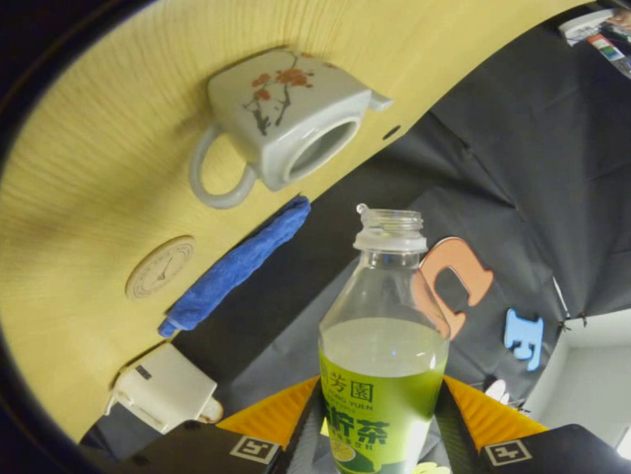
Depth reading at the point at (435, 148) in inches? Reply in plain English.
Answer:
33.6 inches.
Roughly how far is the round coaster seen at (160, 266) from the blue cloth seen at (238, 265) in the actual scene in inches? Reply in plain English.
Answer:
It comes to 6.4 inches.
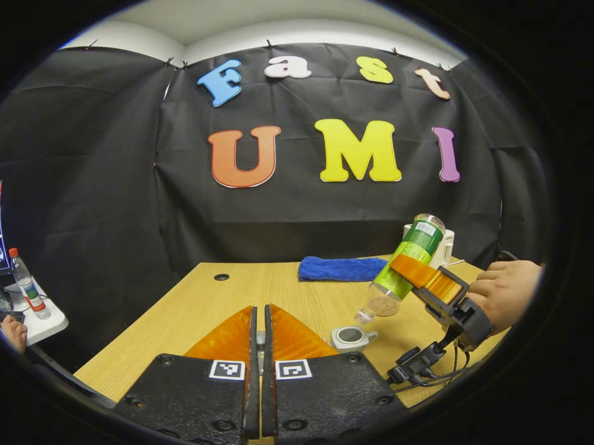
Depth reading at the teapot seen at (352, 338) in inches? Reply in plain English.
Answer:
10.0 inches.
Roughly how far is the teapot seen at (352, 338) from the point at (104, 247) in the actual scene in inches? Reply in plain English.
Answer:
It comes to 31.5 inches.
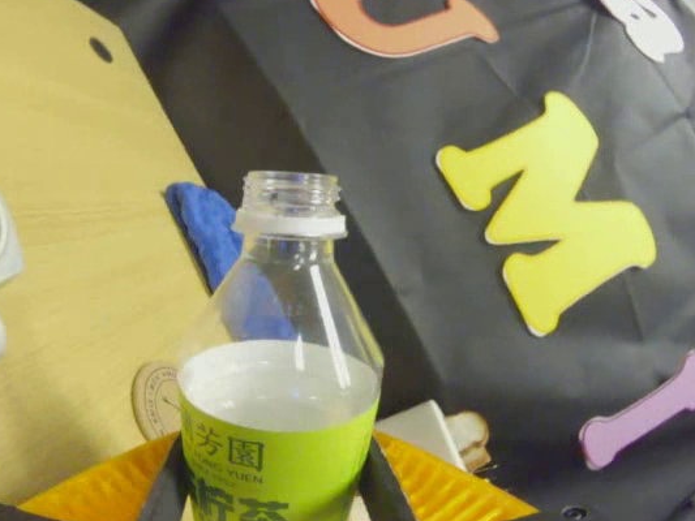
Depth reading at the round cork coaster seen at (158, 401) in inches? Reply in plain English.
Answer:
9.6 inches.
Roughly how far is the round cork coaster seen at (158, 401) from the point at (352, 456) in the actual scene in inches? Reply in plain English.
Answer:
It comes to 7.5 inches.
